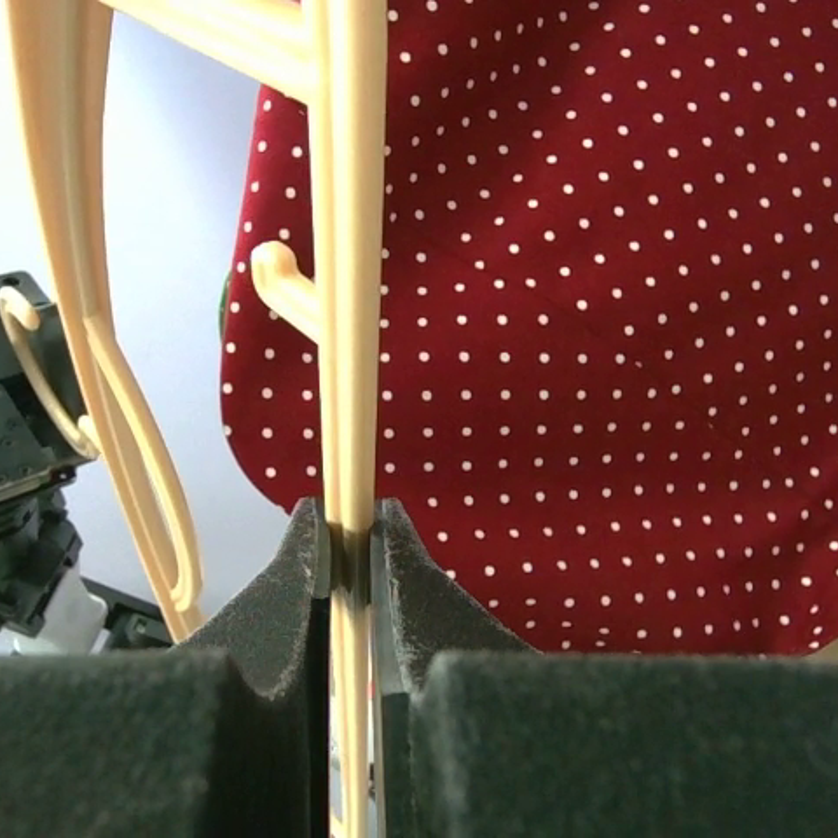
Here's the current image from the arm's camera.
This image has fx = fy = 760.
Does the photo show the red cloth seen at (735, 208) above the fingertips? Yes.
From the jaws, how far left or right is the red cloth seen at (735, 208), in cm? 12.3 cm to the right.
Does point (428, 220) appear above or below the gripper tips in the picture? Above.
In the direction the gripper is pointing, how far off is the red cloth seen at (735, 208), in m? 0.127 m.
